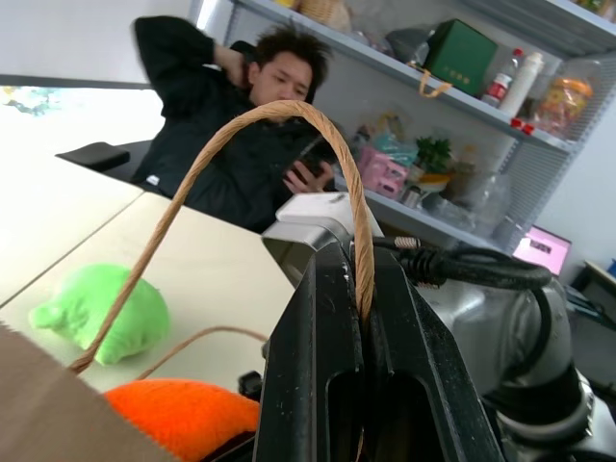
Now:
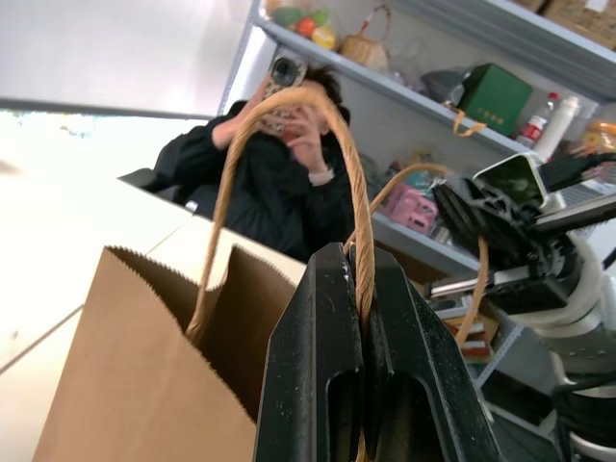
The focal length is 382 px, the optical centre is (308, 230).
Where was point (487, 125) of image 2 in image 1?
[453, 85]
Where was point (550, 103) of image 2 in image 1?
[514, 60]
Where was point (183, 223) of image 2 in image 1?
[132, 200]
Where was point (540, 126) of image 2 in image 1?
[505, 84]
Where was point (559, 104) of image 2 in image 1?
[524, 61]
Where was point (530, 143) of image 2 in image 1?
[496, 103]
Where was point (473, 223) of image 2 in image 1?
moved
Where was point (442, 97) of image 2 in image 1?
[407, 57]
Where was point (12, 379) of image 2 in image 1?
out of view
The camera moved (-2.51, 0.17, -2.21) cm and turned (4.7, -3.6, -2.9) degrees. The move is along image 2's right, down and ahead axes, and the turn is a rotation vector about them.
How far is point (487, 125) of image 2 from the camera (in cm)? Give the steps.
Same point in image 1: (453, 85)
Lens distortion: small
With the camera's turn undone = (453, 85) rotated by (-4.7, 3.6, 2.9) degrees = (483, 125)
Shift in x = 483 - 487 = -4 px, too small to triangulate
Depth: about 133.8 cm
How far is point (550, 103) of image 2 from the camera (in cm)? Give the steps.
Same point in image 1: (514, 60)
Lens distortion: small
With the camera's turn undone = (514, 60) rotated by (-4.7, 3.6, 2.9) degrees = (547, 102)
Shift in x = 547 - 550 = -3 px, too small to triangulate
Depth: about 131.7 cm
